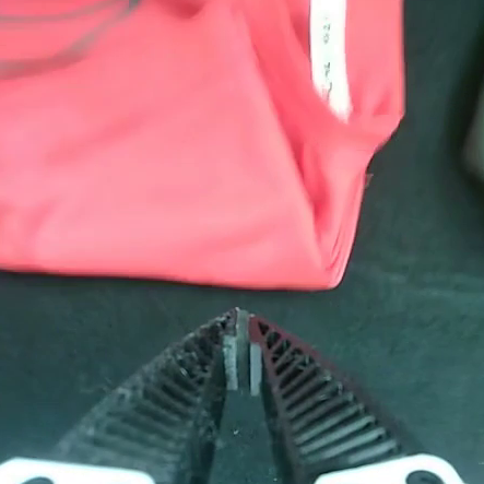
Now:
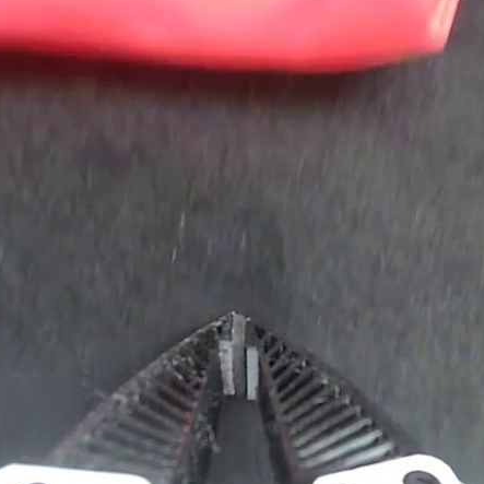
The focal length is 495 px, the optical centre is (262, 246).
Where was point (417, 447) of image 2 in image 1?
on the gripper
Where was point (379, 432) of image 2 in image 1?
on the gripper
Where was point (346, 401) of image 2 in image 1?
on the gripper
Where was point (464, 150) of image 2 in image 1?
[360, 306]
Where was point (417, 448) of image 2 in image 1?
on the gripper
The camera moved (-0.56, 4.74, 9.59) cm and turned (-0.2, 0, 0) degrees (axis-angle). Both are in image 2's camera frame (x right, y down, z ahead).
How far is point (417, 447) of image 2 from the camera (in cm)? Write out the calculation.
In image 1: it moves with the camera, so can't triangulate
Estimated depth ≈ 8.3 cm
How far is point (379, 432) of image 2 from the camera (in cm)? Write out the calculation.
In image 1: it moves with the camera, so can't triangulate
Estimated depth ≈ 8.7 cm
